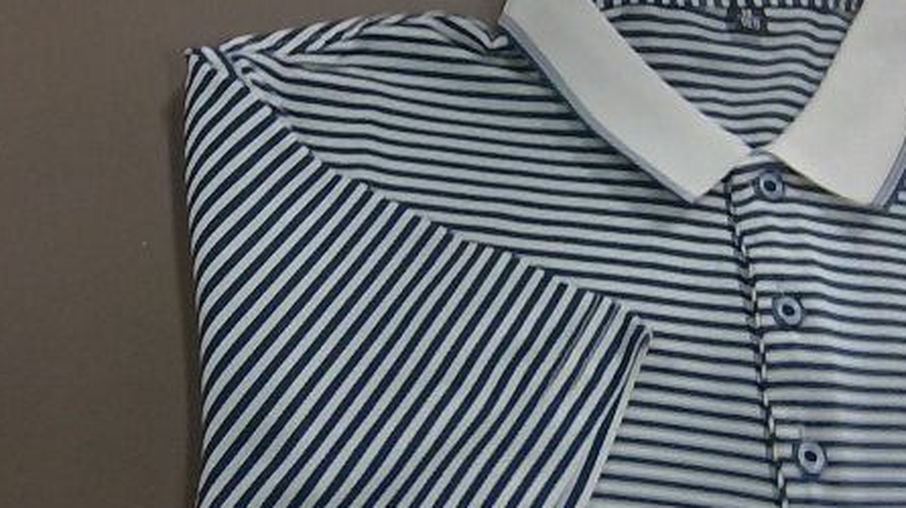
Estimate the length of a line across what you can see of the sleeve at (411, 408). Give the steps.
Real size ≈ 13.0 cm
Opposite edges: (203, 390), (614, 427)
Size in pixels = √((614 - 203)² + (427 - 390)²) = 413 px
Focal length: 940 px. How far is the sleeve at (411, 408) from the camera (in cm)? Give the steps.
Distance = focal length · real size / size in pixels = 940 · 13.0 / 413 = 29.6 cm
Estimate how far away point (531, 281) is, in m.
0.32
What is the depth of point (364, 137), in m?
0.34
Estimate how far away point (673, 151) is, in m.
0.34
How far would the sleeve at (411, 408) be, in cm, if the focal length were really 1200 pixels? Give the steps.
Distance = focal length · real size / size in pixels = 1200 · 13.0 / 413 = 37.8 cm
